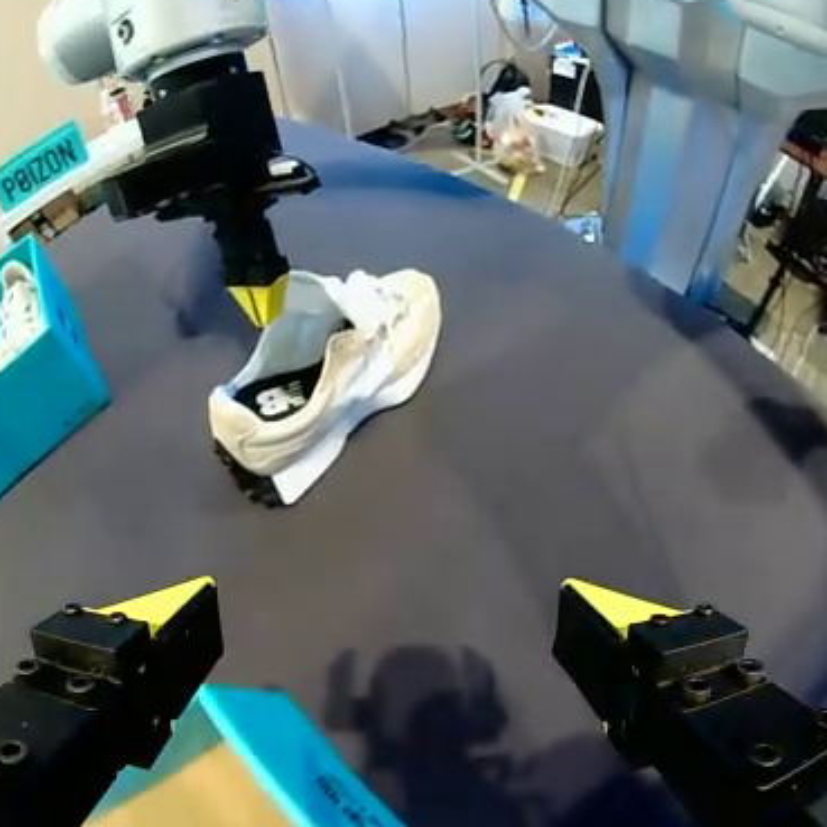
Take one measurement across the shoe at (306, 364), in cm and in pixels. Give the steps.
True size ≈ 12.7 cm
Opposite edges: (262, 334), (375, 411)
Apparent size = √((375 - 262)² + (411 - 334)²) = 137 px
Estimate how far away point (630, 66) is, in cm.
60.8
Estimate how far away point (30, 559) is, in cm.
40.5
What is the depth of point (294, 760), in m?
0.22
